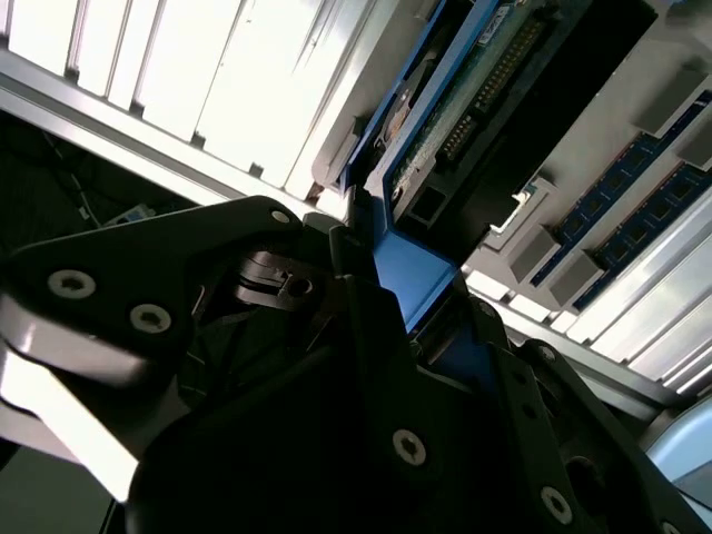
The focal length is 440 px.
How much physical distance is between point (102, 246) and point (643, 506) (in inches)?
4.35

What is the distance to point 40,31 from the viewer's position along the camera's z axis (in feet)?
0.815

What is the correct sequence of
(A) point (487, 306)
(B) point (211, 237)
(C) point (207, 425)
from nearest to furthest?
(C) point (207, 425) → (B) point (211, 237) → (A) point (487, 306)

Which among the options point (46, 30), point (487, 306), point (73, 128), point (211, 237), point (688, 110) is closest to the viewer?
point (211, 237)

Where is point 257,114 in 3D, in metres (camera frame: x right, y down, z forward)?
(-0.059, -0.092, 0.266)

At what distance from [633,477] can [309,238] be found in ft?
0.297

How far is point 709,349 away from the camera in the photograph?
339 mm

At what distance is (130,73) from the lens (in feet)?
0.846

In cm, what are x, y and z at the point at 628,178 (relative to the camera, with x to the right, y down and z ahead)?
(15.3, -4.8, 24.3)

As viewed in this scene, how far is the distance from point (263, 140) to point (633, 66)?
215mm

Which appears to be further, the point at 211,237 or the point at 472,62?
the point at 472,62

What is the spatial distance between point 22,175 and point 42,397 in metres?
1.396

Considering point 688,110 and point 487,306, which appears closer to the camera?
point 487,306

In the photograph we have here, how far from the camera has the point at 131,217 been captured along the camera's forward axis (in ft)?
3.940

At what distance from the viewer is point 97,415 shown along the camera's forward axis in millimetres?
61

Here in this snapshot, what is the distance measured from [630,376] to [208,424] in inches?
15.32

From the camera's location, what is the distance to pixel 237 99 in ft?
0.861

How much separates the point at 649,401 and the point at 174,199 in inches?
44.44

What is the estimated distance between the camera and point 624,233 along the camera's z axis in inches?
10.82

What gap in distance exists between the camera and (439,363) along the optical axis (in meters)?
0.122

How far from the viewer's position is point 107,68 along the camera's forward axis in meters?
0.257

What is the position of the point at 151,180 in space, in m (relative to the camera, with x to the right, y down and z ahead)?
(-0.134, -0.056, 0.289)

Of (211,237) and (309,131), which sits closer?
(211,237)
